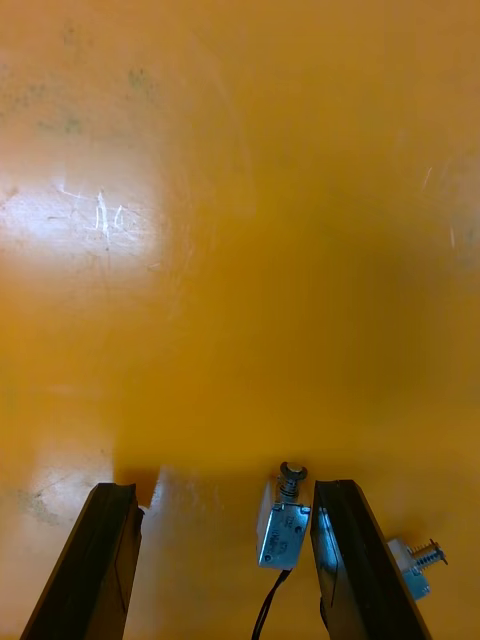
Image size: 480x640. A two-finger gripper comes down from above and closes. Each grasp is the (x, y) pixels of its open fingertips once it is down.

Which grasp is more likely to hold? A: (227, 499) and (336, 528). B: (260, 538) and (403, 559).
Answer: A

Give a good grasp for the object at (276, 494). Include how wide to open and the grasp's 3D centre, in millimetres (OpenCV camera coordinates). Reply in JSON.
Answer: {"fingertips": [[219, 504], [340, 514]], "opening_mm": 34, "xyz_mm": [14, 55, 108]}

